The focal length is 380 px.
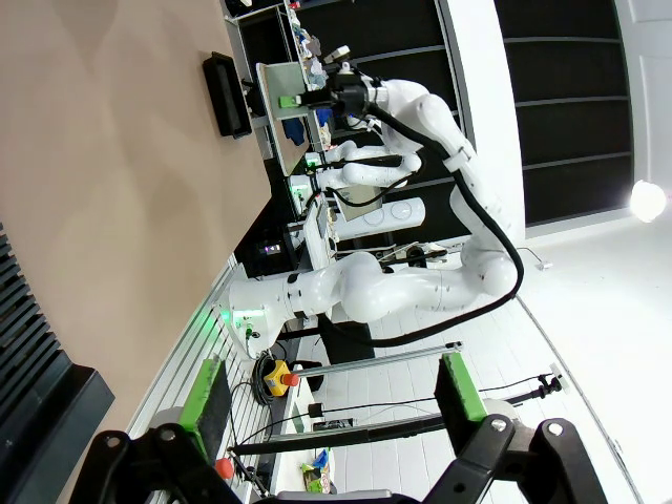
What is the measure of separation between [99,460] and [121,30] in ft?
1.671

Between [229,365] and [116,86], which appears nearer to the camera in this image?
[116,86]

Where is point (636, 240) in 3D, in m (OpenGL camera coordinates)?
(4.125, 0.230, -4.037)

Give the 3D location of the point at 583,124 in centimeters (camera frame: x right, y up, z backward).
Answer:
(350.4, 188.4, -433.9)

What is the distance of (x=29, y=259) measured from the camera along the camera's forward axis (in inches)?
8.97

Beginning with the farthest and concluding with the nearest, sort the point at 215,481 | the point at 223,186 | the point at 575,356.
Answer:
the point at 575,356 → the point at 223,186 → the point at 215,481

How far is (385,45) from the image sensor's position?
4134mm

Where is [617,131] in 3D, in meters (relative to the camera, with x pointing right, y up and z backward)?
(4.221, 1.882, -4.338)

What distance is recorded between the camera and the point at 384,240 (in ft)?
17.552

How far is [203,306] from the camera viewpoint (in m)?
0.792

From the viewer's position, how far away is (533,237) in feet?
16.192

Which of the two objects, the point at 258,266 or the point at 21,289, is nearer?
the point at 21,289

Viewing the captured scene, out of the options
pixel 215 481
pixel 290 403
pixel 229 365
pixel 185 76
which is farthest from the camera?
pixel 290 403

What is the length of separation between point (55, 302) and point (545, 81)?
17.973 ft

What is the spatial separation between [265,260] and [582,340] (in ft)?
9.365

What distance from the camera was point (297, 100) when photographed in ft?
2.345

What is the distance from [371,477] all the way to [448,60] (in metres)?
4.542

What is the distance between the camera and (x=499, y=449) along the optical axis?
3.59 inches

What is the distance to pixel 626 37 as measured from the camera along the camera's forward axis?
362.4 cm

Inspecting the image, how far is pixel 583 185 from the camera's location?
15.438ft

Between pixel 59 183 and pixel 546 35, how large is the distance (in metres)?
5.537

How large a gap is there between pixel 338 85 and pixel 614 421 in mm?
2866

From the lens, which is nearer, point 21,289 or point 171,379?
point 21,289
